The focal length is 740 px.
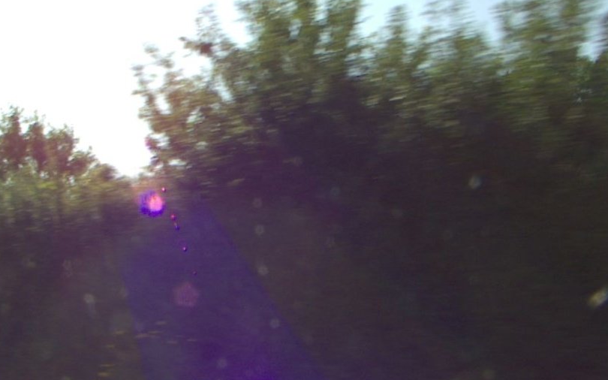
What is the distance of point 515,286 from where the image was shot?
24.8 ft

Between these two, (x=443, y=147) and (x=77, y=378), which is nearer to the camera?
(x=443, y=147)

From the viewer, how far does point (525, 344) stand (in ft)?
24.6

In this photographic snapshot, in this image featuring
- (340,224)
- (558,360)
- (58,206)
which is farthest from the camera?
(58,206)

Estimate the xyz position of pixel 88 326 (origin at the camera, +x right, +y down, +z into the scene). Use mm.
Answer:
(-2917, 1753, 9586)

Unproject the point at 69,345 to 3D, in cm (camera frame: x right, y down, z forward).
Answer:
(-323, 202, 968)

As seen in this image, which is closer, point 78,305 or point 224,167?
point 224,167

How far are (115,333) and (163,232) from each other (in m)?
1.56

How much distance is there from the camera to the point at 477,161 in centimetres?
789

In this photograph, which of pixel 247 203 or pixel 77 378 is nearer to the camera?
pixel 247 203

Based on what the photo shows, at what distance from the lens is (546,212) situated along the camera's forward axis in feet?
25.5

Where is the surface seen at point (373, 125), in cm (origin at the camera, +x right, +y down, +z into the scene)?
(75, -68, 862)

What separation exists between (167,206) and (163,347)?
176 centimetres

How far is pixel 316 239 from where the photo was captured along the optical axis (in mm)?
8540

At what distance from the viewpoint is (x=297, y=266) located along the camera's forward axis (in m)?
8.57

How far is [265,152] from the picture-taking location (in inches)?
352

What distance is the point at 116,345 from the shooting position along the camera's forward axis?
9402 mm

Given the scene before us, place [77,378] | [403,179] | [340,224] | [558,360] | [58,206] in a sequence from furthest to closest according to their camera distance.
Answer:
[58,206], [77,378], [340,224], [403,179], [558,360]

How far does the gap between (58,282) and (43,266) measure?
1.33ft

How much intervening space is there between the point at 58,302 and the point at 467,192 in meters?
5.61

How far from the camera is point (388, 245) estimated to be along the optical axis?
26.6 ft

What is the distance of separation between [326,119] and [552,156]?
2373mm

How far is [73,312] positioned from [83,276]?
23.5 inches
